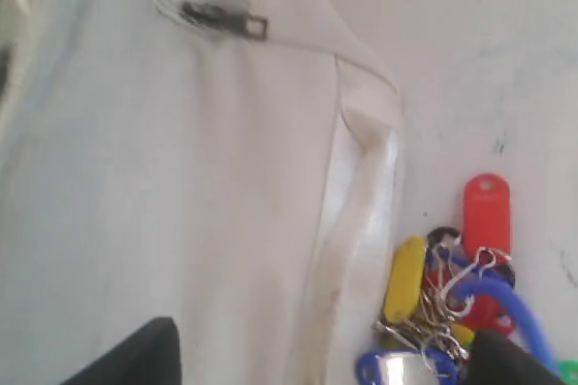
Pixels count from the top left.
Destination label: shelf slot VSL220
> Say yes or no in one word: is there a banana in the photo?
No
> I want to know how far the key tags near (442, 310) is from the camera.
~224 millimeters.
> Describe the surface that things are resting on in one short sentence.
Things are resting on a plain, whitish surface.
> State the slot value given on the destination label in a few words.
VSL220
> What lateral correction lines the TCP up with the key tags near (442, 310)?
Right: 52 millimeters.
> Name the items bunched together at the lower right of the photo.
They are colorful plastic key tags with metal rings.
